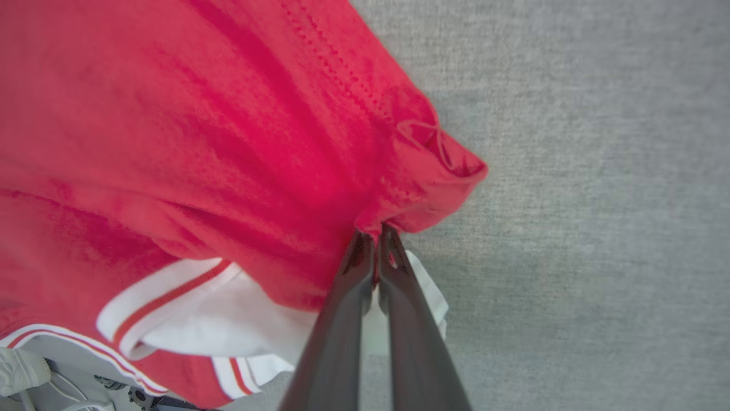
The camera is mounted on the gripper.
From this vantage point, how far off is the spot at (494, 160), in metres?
Estimated at 0.090 m.
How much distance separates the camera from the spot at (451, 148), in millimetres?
Approximately 87 mm.
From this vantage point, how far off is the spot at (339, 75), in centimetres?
Somewhere near 8.7 cm.
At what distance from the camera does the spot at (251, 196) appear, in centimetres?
10.2 cm or so.
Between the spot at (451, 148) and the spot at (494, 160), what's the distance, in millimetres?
Somewhere around 15 mm.
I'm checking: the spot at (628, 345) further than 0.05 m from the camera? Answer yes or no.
Yes
